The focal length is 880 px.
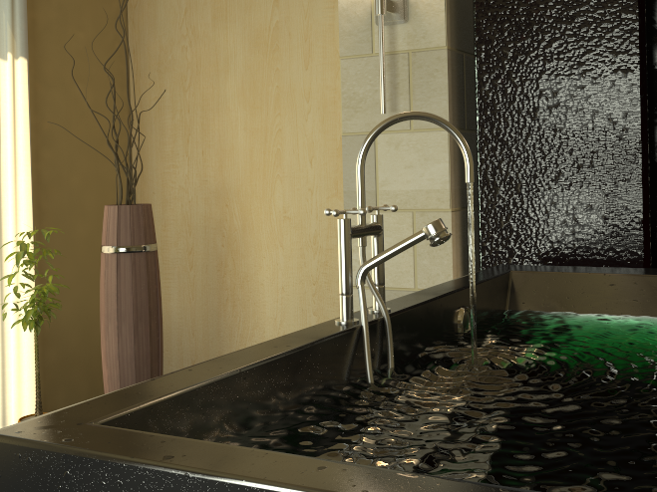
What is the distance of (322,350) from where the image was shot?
175cm

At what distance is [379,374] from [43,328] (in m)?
2.53

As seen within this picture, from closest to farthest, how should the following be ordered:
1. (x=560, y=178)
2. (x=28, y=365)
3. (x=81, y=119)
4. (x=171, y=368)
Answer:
1. (x=560, y=178)
2. (x=28, y=365)
3. (x=81, y=119)
4. (x=171, y=368)

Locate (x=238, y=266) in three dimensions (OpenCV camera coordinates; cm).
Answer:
(-43, 10, 425)

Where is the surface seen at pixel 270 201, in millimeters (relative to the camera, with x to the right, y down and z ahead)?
(-271, -209, 4131)

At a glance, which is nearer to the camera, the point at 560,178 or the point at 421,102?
the point at 560,178

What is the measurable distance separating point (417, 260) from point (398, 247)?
61.9 inches

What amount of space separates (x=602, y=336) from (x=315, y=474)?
1.50 meters

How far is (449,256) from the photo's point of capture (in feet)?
11.1

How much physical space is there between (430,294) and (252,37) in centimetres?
218

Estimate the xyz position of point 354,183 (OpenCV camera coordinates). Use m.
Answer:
(0.10, -0.25, 3.55)

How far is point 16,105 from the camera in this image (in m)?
3.80

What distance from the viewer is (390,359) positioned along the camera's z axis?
1986 mm

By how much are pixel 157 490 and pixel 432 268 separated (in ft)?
8.11

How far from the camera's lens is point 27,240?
3885 millimetres

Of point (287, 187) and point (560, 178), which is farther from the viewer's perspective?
point (287, 187)

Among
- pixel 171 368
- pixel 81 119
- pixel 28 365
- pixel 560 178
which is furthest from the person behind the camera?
pixel 171 368

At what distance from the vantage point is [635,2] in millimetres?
2987

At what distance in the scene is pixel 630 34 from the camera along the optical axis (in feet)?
9.86

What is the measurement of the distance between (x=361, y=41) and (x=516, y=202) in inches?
35.1

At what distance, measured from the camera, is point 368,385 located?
1.84 m

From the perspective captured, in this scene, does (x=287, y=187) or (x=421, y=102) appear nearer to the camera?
(x=421, y=102)

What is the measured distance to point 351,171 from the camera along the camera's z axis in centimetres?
355
